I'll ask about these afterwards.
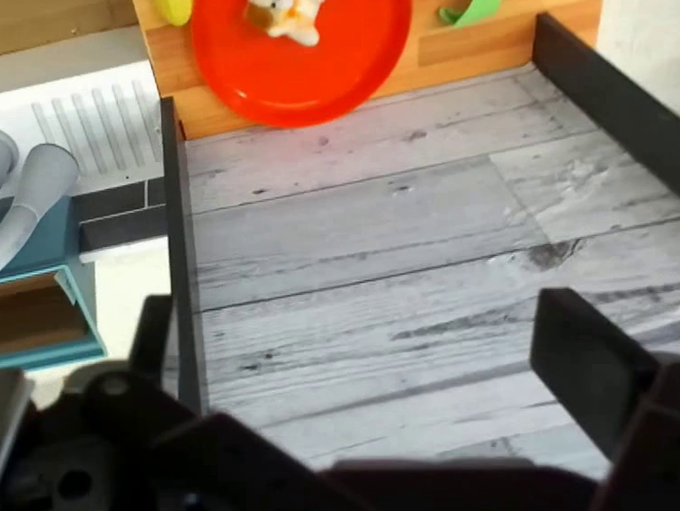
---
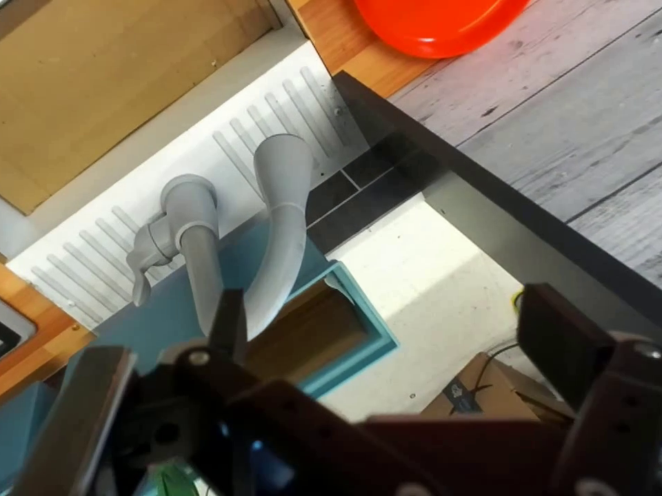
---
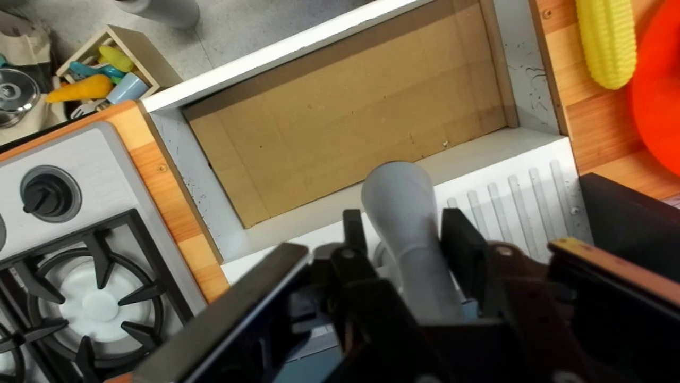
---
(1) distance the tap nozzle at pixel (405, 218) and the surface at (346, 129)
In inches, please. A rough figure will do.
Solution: Estimated: 10 inches.
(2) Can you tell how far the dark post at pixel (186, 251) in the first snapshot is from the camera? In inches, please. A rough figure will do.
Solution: Looks like 16 inches.
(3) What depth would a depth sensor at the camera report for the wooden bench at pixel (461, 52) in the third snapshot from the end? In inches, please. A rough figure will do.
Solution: The depth is 23 inches.
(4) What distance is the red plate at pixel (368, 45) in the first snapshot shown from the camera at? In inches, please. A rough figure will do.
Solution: 22 inches or so.
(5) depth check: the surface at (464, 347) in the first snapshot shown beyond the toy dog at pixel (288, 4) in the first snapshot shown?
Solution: No
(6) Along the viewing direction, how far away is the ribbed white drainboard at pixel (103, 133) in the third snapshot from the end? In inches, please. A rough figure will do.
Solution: About 23 inches.
